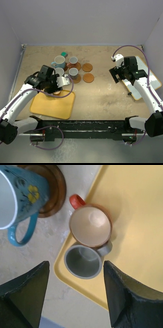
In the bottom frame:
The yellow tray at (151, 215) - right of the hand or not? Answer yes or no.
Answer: yes
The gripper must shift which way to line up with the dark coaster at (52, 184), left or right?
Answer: left
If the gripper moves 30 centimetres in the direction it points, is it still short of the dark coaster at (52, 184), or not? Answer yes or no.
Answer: no
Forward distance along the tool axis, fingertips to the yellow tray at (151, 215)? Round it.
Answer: 4 inches
